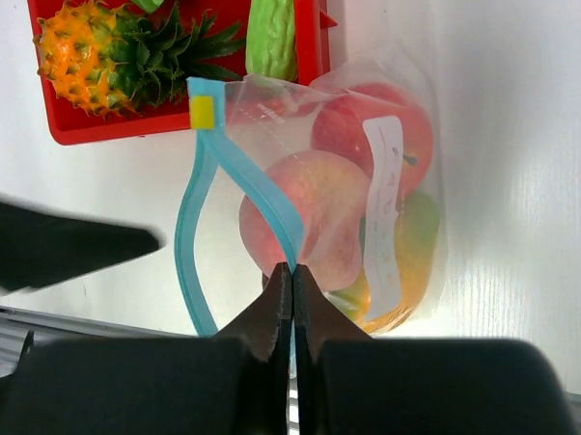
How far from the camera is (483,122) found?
0.28m

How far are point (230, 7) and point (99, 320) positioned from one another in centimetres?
43.9

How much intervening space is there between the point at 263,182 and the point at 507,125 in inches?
8.61

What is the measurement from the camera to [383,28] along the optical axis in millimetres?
299

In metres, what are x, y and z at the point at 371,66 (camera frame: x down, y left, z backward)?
(-0.122, -0.065, -0.304)

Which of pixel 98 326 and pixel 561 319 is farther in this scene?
pixel 98 326

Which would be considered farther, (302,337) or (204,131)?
(204,131)

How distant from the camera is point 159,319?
473 mm

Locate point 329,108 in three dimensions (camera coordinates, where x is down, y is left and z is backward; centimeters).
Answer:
(-6.1, -2.2, -21.1)

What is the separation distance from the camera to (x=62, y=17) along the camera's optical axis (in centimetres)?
32.2

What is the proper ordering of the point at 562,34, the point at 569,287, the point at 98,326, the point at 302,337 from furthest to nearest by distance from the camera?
the point at 98,326, the point at 569,287, the point at 562,34, the point at 302,337

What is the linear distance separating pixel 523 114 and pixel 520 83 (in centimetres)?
2.2

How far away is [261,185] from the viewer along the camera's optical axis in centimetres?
14.2

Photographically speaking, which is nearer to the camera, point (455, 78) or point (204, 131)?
point (204, 131)

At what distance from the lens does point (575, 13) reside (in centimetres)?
24.4

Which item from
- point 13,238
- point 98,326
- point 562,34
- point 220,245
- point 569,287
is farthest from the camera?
point 98,326

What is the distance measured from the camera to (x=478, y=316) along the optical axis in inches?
11.92

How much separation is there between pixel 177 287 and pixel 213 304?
0.177 ft

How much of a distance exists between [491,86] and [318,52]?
0.428ft

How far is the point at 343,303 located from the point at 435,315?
0.17 metres

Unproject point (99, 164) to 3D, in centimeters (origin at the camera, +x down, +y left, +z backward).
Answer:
(-6.6, 23.7, -47.2)

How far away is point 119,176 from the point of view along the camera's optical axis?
1.508 feet

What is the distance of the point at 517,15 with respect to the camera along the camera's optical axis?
0.847ft
